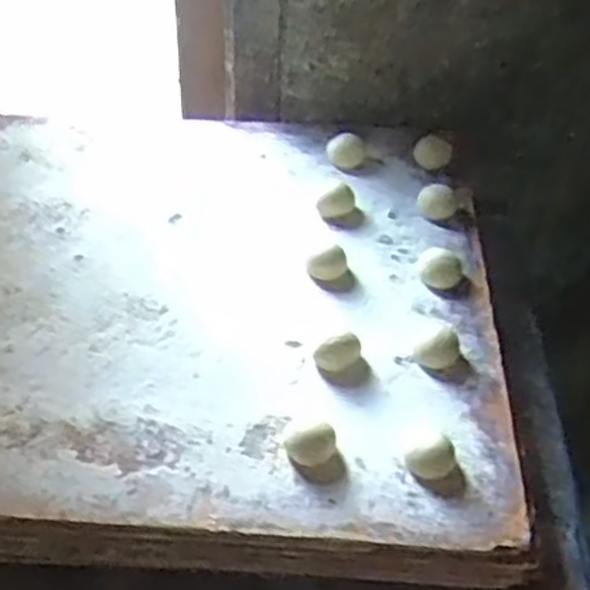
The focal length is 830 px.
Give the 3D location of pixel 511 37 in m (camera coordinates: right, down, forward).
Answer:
(0.200, -0.240, 0.794)

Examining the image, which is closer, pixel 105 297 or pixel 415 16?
pixel 105 297

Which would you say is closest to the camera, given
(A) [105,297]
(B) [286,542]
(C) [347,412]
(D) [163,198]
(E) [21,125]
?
(B) [286,542]

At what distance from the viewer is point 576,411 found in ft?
3.764

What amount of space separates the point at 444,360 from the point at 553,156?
16.22 inches

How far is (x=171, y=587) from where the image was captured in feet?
1.700

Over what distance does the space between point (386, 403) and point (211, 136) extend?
0.348 metres

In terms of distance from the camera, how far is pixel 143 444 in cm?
53.4

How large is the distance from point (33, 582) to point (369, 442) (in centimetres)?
23.2

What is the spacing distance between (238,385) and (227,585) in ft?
0.427

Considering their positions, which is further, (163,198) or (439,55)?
(439,55)

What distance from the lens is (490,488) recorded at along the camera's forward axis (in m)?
0.524

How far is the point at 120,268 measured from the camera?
65.2 cm

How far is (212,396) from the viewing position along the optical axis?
564 millimetres

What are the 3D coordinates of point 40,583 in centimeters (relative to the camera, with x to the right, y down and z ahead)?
(-16.1, 18.2, 51.3)

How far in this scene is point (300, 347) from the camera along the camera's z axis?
597 millimetres

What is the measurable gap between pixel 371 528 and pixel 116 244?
1.041 ft

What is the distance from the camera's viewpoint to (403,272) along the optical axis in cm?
66.0

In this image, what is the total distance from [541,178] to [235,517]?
585mm

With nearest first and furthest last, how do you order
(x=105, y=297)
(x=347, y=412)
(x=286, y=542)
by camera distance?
1. (x=286, y=542)
2. (x=347, y=412)
3. (x=105, y=297)

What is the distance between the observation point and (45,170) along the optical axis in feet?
2.452

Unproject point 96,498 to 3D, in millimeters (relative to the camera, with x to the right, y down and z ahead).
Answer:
(-122, 125, 503)
